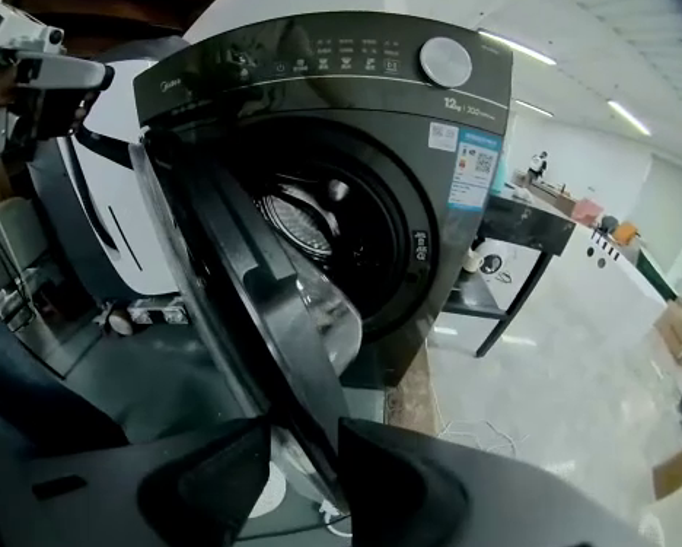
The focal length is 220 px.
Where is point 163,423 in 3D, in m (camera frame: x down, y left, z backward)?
(0.469, 0.565, -0.462)

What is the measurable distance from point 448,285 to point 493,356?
1.122m

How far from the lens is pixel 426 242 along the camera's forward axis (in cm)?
35.5

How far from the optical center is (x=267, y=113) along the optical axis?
26.0 cm

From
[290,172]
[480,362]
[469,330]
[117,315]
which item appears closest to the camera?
[290,172]

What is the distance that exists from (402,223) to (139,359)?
104.7cm

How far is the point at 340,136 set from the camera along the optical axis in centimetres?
27.6

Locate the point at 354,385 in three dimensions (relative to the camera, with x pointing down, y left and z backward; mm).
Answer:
(359, -52, -652)

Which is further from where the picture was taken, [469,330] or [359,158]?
[469,330]

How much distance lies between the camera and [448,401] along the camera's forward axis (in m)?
0.905

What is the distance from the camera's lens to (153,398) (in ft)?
1.706

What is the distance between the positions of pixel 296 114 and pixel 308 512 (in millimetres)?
803

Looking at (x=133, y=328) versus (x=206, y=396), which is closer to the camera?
(x=206, y=396)

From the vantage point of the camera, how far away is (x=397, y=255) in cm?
38.2

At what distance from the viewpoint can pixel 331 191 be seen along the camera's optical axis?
0.345m

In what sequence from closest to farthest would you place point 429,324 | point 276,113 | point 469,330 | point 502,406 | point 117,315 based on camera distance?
1. point 276,113
2. point 429,324
3. point 117,315
4. point 502,406
5. point 469,330

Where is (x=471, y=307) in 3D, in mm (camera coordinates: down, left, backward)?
(137, -609, -959)

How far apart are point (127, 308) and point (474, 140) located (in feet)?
3.985

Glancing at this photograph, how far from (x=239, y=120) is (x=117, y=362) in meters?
1.045

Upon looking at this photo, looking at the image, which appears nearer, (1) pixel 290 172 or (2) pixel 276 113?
(2) pixel 276 113

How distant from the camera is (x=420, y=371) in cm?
72.7

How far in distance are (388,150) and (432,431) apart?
73.2 cm

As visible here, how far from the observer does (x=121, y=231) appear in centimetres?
48.3
